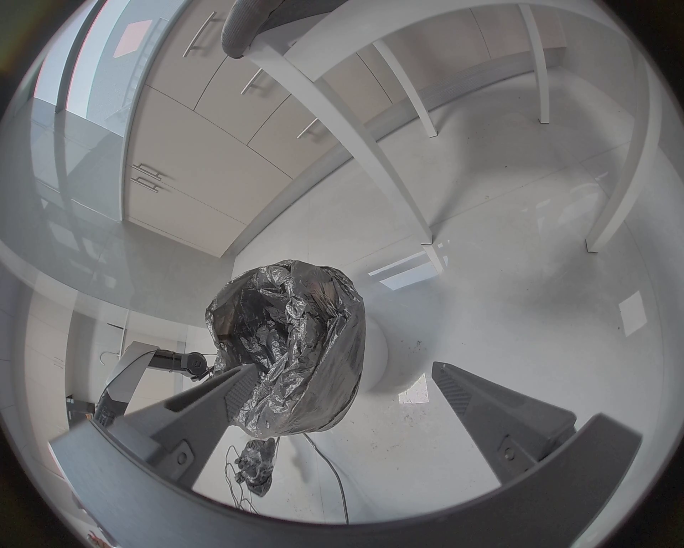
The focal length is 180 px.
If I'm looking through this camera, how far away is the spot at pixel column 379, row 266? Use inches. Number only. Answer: 17.2
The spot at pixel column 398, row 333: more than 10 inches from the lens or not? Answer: Yes.
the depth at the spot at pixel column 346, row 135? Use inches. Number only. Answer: 6.9
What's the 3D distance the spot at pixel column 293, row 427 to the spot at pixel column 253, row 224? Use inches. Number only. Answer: 39.6
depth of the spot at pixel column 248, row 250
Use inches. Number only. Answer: 41.3
